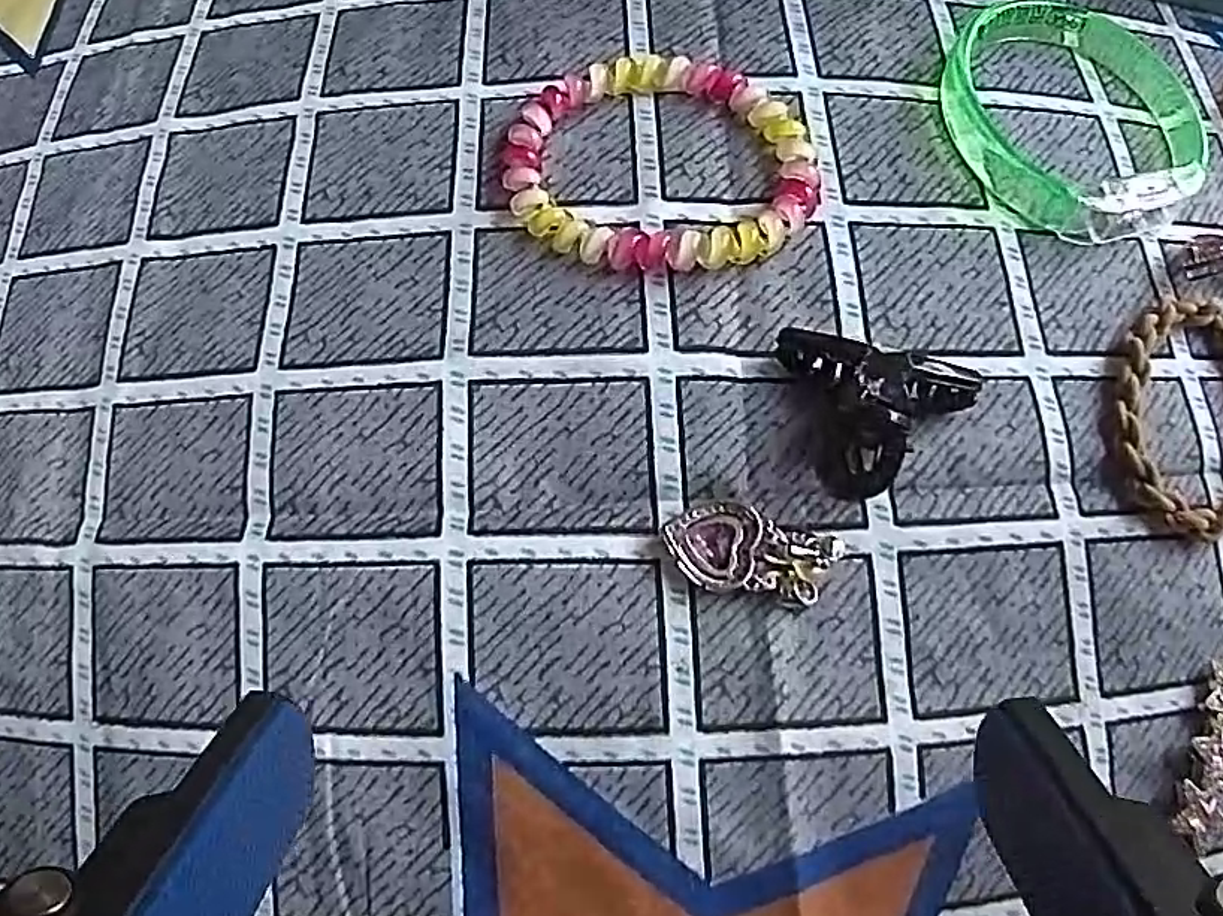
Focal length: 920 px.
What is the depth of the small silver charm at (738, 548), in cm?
17.5
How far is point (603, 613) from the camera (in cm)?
17.5
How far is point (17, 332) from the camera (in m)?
0.195
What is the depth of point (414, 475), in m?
0.183
